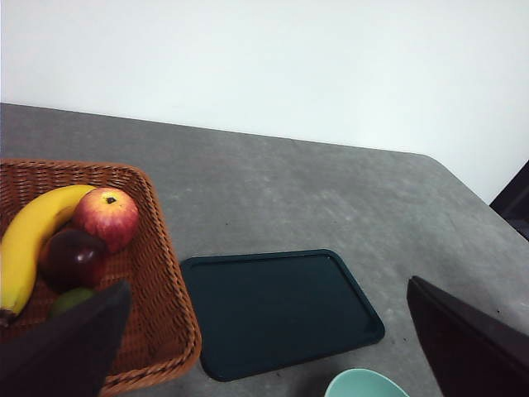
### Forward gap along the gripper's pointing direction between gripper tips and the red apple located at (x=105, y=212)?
about 0.276m

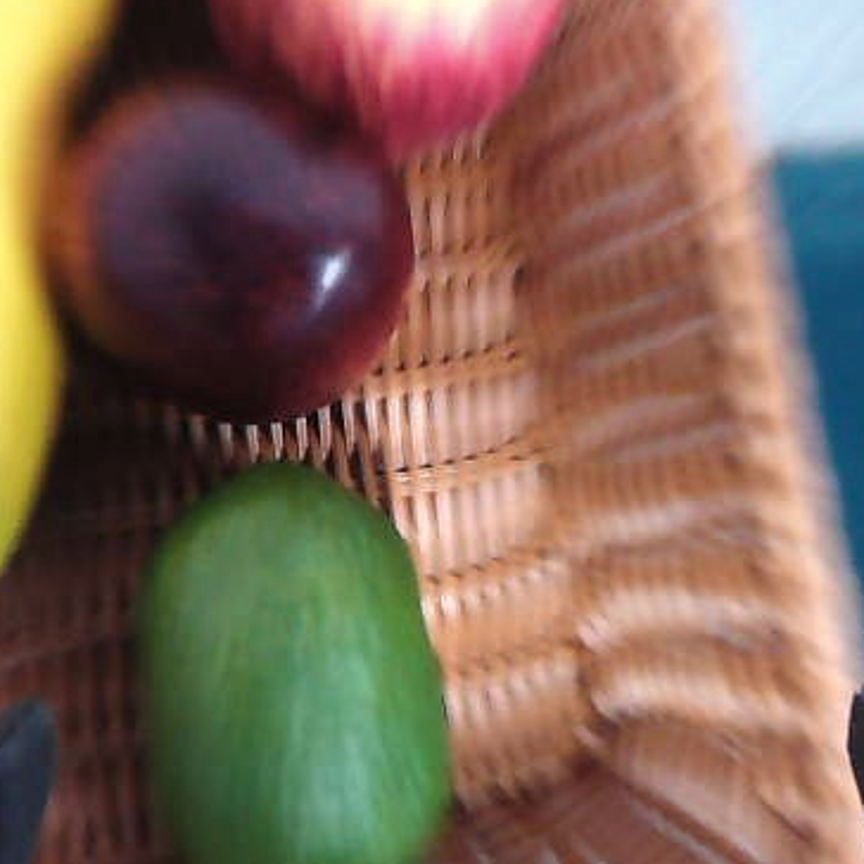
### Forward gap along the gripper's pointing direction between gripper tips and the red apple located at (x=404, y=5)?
about 0.096m

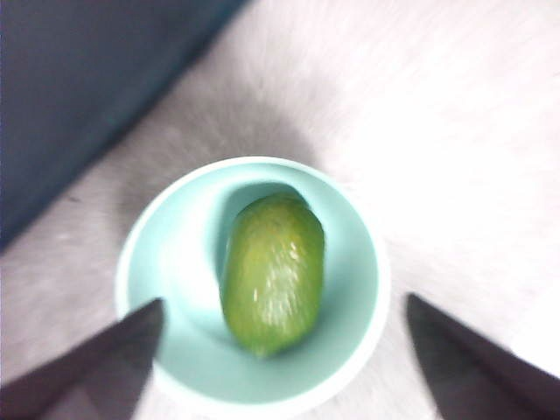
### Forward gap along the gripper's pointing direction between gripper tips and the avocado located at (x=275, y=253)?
about 0.064m

